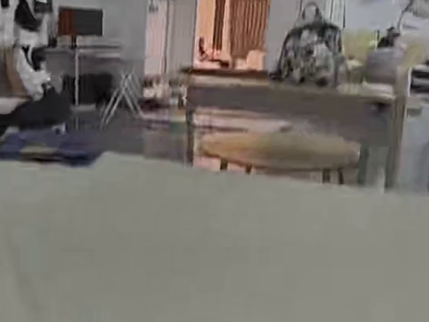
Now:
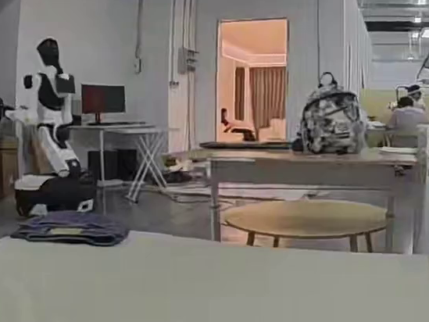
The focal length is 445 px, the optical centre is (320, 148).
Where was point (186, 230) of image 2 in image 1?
[159, 154]
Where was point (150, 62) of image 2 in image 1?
out of view
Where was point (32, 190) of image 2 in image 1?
[4, 114]
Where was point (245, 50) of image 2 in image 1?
out of view
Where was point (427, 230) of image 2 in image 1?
[401, 168]
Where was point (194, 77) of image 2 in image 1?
[174, 4]
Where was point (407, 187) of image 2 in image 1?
[383, 125]
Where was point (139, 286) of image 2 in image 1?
[111, 208]
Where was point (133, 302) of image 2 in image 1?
[104, 224]
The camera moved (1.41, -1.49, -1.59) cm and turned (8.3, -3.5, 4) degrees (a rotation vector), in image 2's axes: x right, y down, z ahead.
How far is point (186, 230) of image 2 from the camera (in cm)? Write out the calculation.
In image 1: (159, 154)
Lens distortion: too large to triangulate
Depth ≈ 343.9 cm
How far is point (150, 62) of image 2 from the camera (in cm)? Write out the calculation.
In image 1: out of view, so can't triangulate
Depth ≈ 598.3 cm
